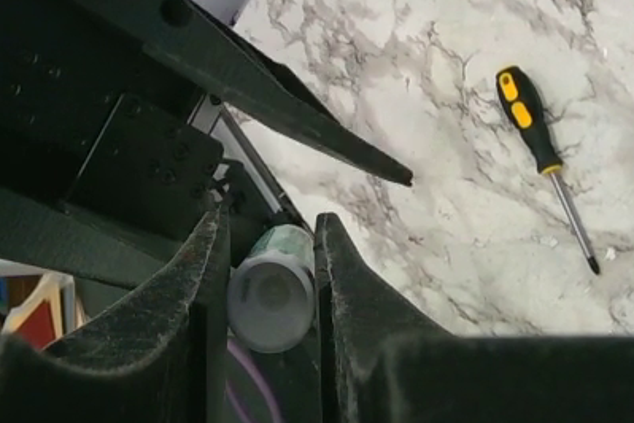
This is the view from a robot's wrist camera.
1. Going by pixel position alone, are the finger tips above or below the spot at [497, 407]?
above
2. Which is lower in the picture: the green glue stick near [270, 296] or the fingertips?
the green glue stick near [270, 296]
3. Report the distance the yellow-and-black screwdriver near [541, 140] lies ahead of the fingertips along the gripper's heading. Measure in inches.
roughly 7.9 in
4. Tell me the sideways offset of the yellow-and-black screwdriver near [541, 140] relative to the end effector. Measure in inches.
right: 6.7 in
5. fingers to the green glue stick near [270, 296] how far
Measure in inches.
roughly 0.9 in
